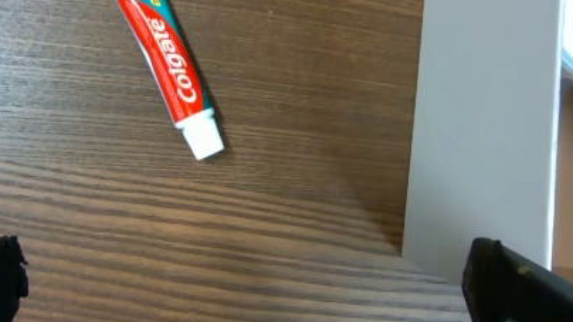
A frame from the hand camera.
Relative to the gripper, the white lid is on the left.
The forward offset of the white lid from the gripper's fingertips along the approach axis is 135 mm.
